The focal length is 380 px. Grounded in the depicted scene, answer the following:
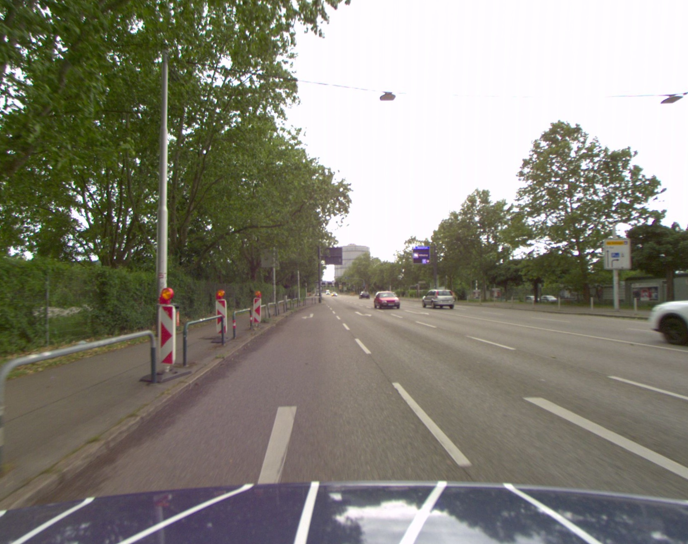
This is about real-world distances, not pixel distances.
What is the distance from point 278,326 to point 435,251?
3795 cm

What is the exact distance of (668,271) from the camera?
23955 mm

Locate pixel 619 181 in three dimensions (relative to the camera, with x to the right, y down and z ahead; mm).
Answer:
(18882, -6117, 27987)

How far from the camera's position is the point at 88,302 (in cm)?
1041

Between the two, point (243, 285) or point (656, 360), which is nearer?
point (656, 360)

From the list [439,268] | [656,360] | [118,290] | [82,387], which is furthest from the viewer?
[439,268]

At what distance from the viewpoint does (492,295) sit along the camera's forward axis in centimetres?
4738

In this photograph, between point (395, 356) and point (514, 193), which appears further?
point (514, 193)

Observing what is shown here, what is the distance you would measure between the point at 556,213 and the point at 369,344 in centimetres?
2519

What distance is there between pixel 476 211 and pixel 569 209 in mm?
16728

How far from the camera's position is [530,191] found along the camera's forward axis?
31.7m

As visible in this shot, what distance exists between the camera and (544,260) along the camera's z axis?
3092 centimetres

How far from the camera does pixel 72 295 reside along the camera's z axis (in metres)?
9.62

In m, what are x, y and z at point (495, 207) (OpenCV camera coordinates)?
(16.95, -7.16, 44.57)

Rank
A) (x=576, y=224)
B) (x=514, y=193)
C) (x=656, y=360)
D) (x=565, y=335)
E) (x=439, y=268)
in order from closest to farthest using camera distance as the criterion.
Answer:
1. (x=656, y=360)
2. (x=565, y=335)
3. (x=576, y=224)
4. (x=514, y=193)
5. (x=439, y=268)

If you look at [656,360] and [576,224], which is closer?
[656,360]

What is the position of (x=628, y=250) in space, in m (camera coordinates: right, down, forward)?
(16.66, -1.17, 23.70)

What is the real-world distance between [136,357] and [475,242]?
43.9 meters

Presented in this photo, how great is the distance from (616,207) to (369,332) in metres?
23.3

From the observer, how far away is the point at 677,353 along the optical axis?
9.19 metres

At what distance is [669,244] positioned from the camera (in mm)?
23492

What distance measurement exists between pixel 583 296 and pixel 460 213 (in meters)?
17.8

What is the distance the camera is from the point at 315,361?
8993 millimetres
